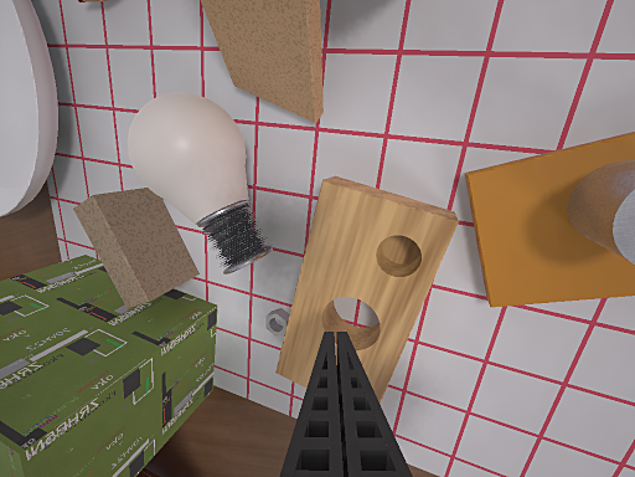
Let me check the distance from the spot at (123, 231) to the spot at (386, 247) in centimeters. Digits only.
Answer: 12.9
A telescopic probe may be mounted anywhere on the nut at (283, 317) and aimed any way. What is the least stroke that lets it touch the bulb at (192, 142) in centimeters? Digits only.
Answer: 3.5
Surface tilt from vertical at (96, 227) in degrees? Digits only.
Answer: 90
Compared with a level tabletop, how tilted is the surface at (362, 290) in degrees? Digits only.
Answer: 0
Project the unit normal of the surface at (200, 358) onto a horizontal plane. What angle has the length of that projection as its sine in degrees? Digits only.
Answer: 90
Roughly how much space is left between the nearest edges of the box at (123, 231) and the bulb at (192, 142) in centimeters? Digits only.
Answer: 2.9
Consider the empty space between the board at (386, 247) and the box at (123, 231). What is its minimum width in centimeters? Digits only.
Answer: 6.7
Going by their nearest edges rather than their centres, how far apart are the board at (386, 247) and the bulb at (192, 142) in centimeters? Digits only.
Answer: 1.5
